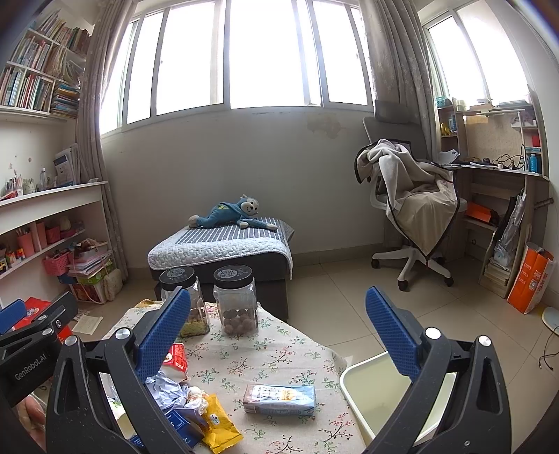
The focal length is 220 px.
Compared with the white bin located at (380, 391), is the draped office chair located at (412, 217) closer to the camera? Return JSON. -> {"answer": false}
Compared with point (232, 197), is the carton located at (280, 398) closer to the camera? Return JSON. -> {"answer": true}
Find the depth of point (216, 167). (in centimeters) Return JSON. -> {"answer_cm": 122.8}
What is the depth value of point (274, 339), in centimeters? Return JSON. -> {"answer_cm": 46.6}
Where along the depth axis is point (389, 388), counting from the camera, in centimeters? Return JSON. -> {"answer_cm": 32.6}
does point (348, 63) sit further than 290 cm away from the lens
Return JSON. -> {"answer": false}
